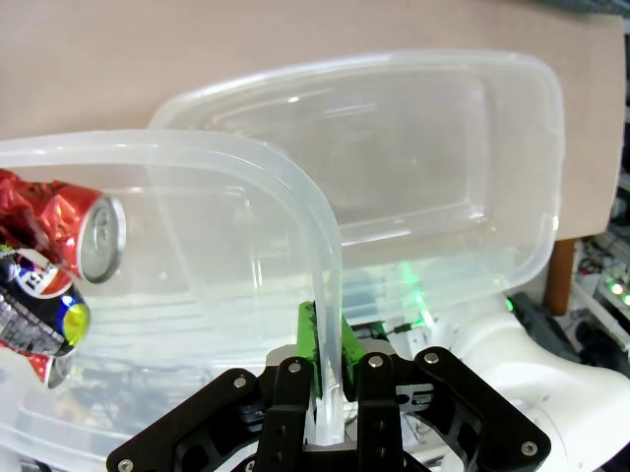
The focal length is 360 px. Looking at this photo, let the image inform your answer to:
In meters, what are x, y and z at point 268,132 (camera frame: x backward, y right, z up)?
(-0.322, -0.044, 0.104)

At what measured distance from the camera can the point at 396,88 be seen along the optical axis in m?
0.310

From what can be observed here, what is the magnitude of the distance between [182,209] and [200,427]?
0.903ft

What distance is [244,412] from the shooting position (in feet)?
0.320

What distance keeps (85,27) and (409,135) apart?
346mm

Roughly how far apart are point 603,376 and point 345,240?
347 millimetres

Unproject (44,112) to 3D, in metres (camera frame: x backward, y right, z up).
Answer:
(-0.286, -0.290, 0.140)

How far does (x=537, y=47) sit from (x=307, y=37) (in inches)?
9.77

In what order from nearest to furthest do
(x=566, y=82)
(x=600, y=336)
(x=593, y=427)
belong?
(x=593, y=427) → (x=566, y=82) → (x=600, y=336)

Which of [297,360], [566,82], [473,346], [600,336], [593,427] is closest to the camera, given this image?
[297,360]

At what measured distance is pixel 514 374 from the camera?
345 mm

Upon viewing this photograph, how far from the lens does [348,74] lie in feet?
0.989

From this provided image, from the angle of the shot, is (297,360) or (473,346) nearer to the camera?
(297,360)

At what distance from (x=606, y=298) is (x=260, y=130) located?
210.1cm

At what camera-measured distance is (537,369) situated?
334 millimetres

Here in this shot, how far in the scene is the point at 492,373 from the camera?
1.187ft

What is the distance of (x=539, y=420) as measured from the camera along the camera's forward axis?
0.287m

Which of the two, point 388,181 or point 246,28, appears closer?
point 246,28

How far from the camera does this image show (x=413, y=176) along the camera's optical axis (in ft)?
1.151

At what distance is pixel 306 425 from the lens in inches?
3.39

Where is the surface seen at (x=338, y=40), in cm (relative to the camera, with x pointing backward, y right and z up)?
(-28.8, 2.0, 18.3)

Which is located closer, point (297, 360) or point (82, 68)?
point (297, 360)
